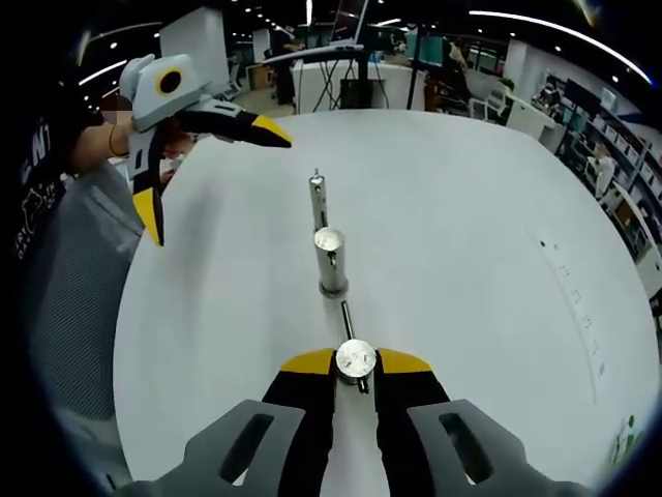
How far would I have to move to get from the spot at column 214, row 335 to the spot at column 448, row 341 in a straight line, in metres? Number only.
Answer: 0.201
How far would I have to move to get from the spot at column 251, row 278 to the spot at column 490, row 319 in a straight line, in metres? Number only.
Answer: 0.231
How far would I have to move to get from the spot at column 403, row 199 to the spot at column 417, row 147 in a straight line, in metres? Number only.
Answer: 0.165
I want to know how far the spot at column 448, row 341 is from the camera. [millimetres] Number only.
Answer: 158
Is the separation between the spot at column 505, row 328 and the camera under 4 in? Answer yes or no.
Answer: no
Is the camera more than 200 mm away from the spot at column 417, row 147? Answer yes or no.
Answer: yes
